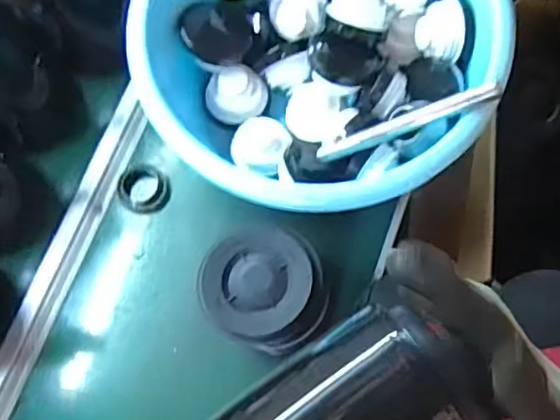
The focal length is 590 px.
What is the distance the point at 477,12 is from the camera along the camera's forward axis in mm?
665

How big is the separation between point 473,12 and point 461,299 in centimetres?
49.9

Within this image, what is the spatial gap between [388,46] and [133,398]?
1.656ft

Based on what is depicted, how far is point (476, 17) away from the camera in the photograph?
0.668m

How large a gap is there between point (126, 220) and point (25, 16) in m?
0.226

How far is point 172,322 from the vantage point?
2.305 ft

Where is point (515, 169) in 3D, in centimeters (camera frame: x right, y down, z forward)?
(39.0, -6.8, 93.1)

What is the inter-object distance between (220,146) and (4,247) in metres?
0.274

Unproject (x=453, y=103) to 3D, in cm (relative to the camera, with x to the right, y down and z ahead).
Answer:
(17.8, -10.5, 59.1)

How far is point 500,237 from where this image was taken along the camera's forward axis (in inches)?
37.62

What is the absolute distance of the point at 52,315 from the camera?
725 mm

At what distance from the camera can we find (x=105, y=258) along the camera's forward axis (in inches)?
29.33

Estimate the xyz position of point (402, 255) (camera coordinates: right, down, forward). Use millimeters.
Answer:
(63, 23, 288)

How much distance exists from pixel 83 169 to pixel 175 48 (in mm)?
206

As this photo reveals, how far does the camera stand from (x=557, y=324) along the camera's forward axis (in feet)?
1.900

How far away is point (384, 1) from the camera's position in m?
0.705

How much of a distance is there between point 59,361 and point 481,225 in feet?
1.736

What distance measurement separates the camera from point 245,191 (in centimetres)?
64.5
